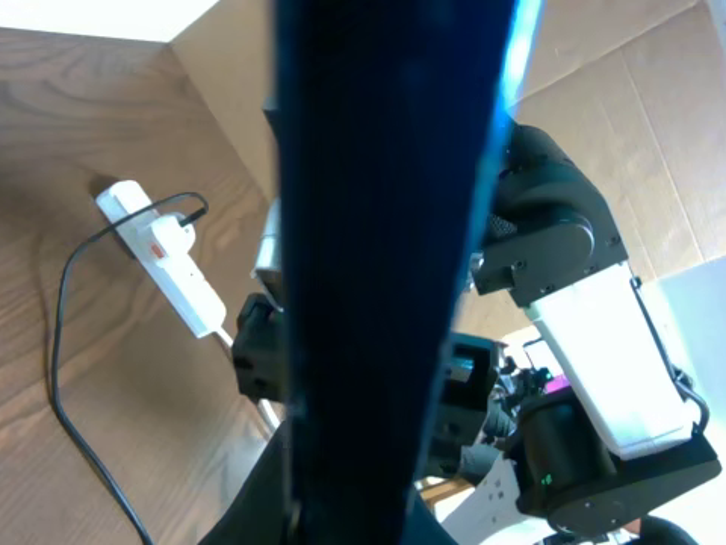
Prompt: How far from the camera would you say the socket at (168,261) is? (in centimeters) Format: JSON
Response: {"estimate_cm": 55.3}

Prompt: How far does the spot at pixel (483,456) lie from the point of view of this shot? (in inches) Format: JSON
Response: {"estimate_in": 16.6}

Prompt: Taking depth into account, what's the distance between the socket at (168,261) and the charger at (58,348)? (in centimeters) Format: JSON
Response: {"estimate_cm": 16.9}

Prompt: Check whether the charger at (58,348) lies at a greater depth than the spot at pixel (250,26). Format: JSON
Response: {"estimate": false}

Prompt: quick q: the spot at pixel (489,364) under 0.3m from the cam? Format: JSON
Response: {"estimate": true}

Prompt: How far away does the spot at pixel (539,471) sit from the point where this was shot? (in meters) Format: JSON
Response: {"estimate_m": 0.373}

